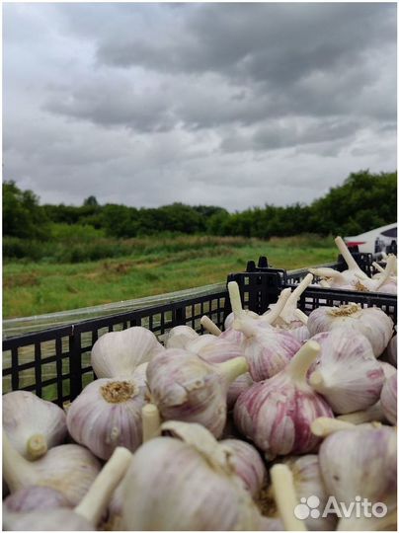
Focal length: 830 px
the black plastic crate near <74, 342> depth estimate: 816 mm.
